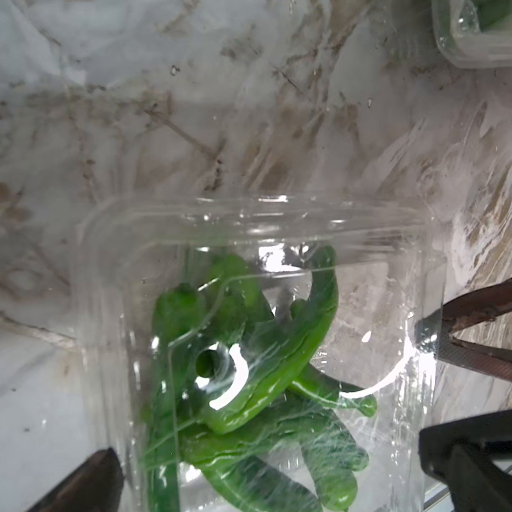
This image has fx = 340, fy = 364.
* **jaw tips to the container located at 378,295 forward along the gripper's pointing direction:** 12.1 cm.
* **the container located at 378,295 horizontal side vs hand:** Right.
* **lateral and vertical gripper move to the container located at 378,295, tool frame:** 5.8 cm right; 2.1 cm down.
